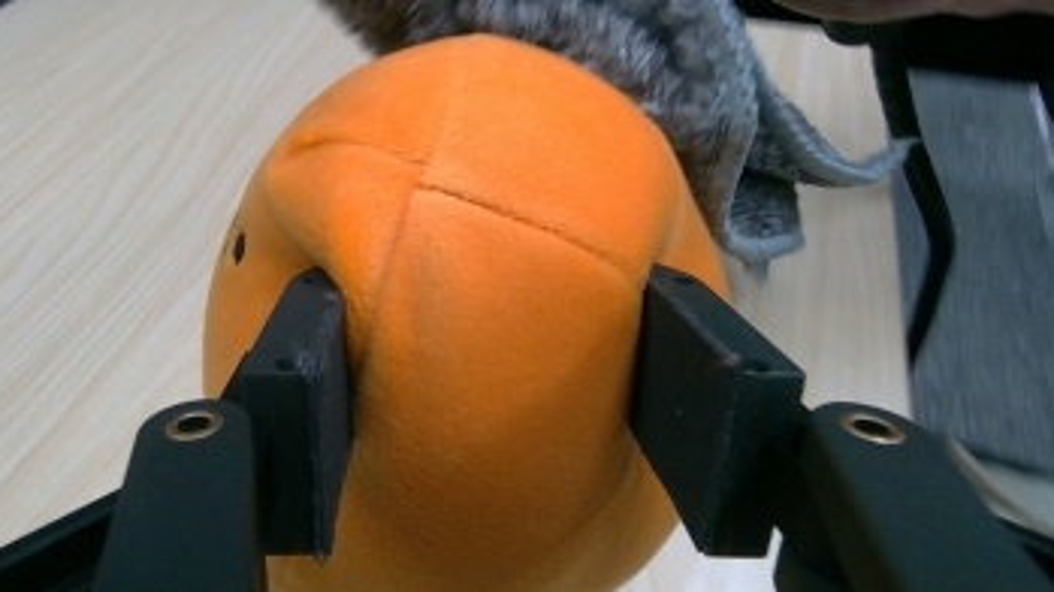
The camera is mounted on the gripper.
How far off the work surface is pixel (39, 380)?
around 0 millimeters

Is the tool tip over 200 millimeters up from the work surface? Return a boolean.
false

